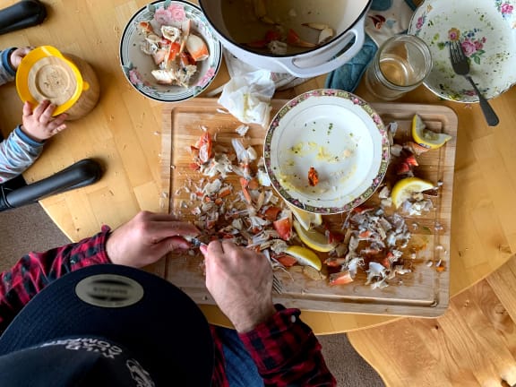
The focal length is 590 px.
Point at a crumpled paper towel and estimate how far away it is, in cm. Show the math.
Location: (249, 97)
Edge pixels: (237, 118), (264, 70)
Size in pixels = √((264 - 237)² + (118 - 70)²) = 55 px
Physical size ≈ 9.3 cm
Depth = focal length · physical size / size in pixels = 590 · 9.3 / 55 = 99.8 cm
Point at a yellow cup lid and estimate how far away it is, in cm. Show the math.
Location: (49, 79)
Edge pixels: (21, 63), (80, 96)
Size in pixels = √((80 - 21)² + (96 - 63)²) = 68 px
Physical size ≈ 11.1 cm
Depth = focal length · physical size / size in pixels = 590 · 11.1 / 68 = 96.3 cm
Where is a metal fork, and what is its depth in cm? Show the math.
Location: (465, 73)
Edge pixels: (450, 42), (495, 125)
Size in pixels = √((495 - 450)² + (125 - 42)²) = 94 px
Physical size ≈ 15.9 cm
Depth = focal length · physical size / size in pixels = 590 · 15.9 / 94 = 99.8 cm
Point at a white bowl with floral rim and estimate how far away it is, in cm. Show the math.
Location: (326, 150)
Edge pixels: (268, 174), (384, 128)
Size in pixels = √((384 - 268)² + (174 - 128)²) = 125 px
Physical size ≈ 21.1 cm
Depth = focal length · physical size / size in pixels = 590 · 21.1 / 125 = 99.6 cm
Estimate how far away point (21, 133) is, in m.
0.99
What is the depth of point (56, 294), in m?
0.82
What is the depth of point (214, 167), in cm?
101.0
